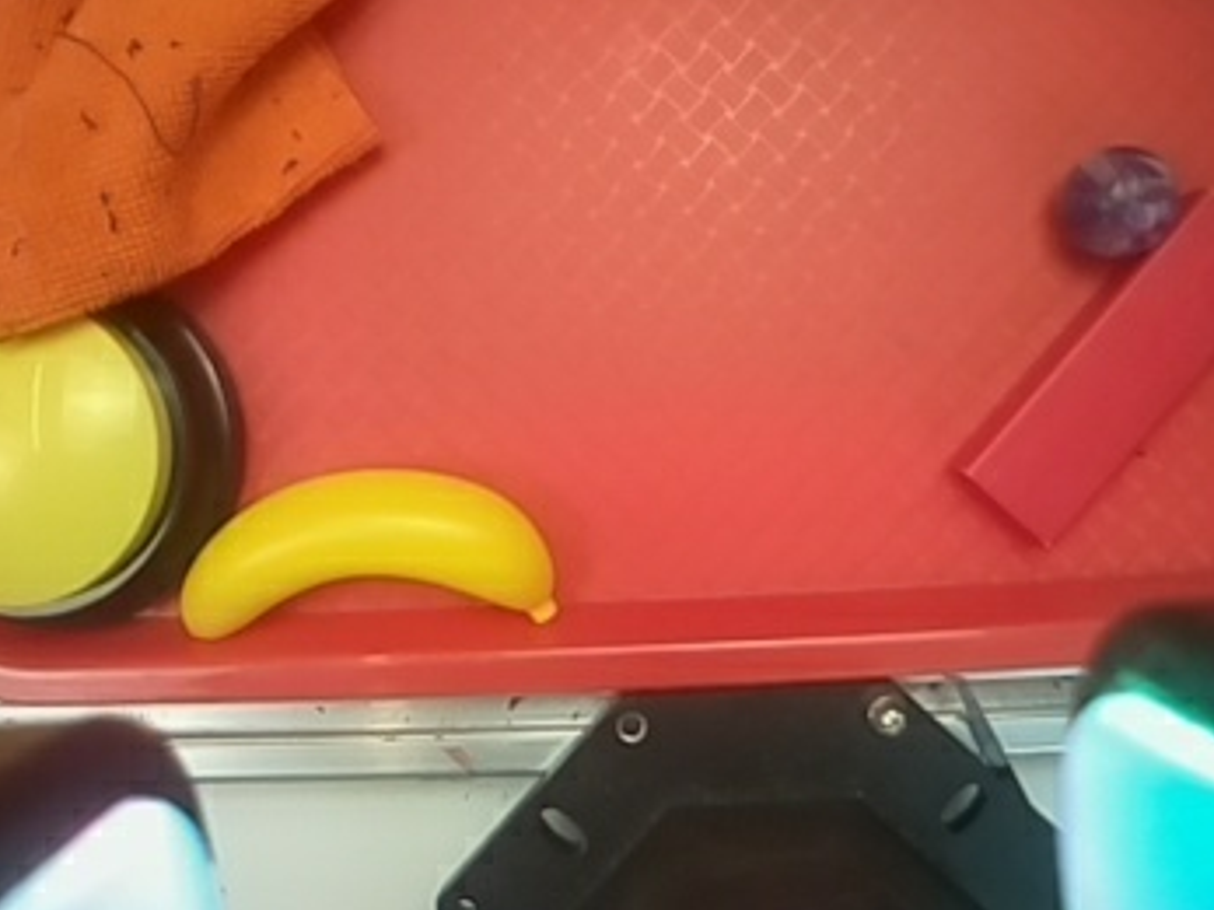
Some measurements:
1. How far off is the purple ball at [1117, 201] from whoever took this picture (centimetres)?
25.9 centimetres
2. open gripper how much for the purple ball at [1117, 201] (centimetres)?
2.9 centimetres
